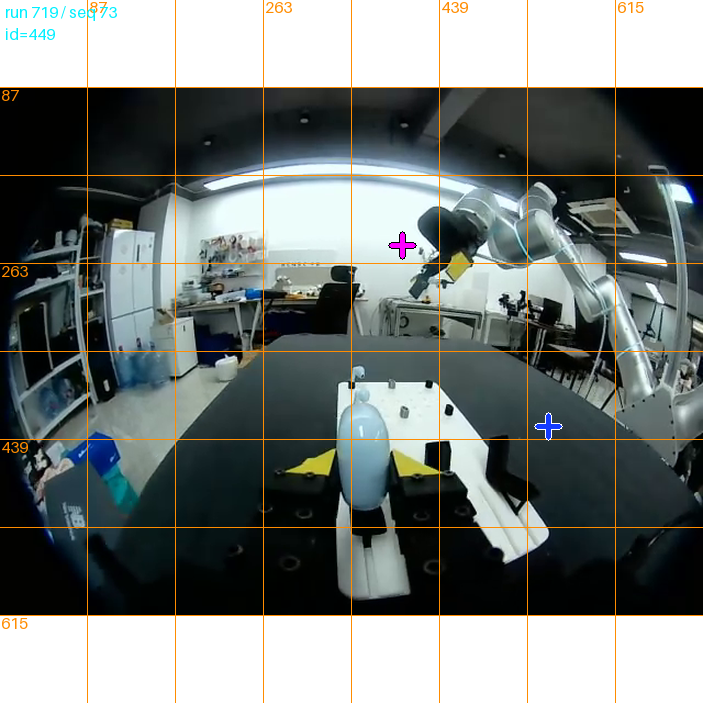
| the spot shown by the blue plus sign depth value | 0.25 meters |
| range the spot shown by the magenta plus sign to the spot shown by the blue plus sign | 3.09 meters |
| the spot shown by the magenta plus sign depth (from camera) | 2.83 meters |
